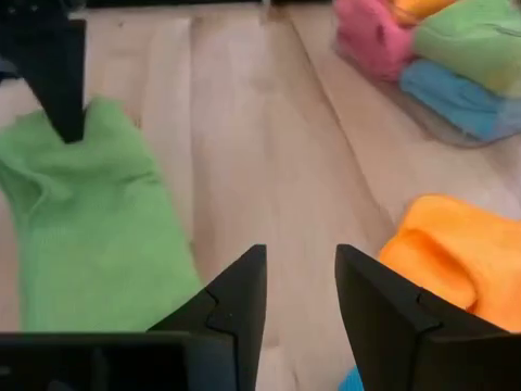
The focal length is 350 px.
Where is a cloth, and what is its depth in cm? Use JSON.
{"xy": [488, 115], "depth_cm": 30.4}
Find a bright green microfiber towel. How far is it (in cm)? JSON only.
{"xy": [107, 272], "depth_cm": 22.0}
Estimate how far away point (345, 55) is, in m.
0.417
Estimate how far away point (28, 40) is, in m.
0.208
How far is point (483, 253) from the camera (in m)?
0.219
